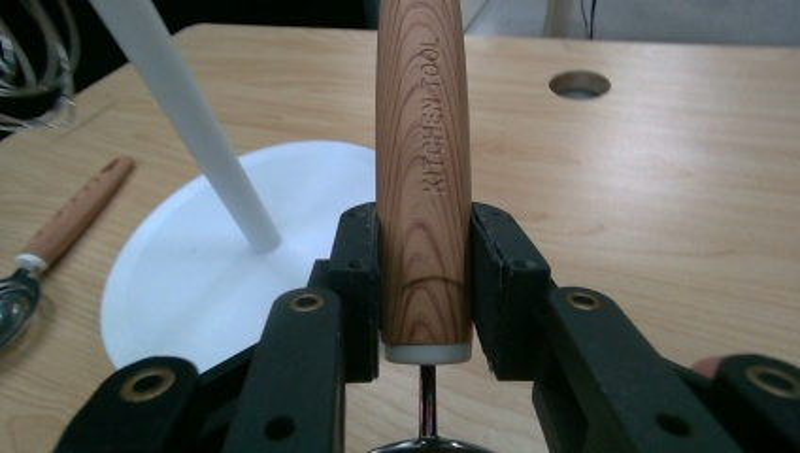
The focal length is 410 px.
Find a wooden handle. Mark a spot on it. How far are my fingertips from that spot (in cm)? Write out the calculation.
Where the fingertips would meet: pixel (431, 250), depth ≈ 11.2 cm
Wooden handle: pixel (423, 193), depth ≈ 9.4 cm
Ahead = object depth - fingertip depth = 9.4 - 11.2 = -1.8 cm
Right of the fingertips ≈ -0.3 cm
Down from the fingertips ≈ -1.4 cm
Straight-line distance = √(ahead² + right² + down²) = √((-1.8)² + (-0.3)² + (-1.4)²) = 2.3 cm
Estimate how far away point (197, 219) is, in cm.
28.6
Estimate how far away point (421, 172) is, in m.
0.095
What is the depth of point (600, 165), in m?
0.283
